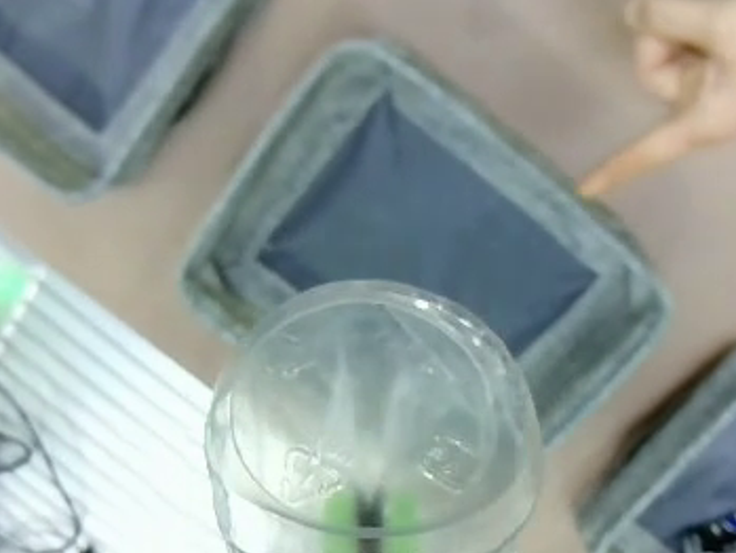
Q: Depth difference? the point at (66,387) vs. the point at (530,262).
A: around 239mm
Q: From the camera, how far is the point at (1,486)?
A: around 854mm
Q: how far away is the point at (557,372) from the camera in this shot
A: around 570mm
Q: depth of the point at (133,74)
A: around 554mm
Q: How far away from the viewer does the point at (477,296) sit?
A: around 576mm
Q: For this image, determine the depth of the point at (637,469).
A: around 558mm
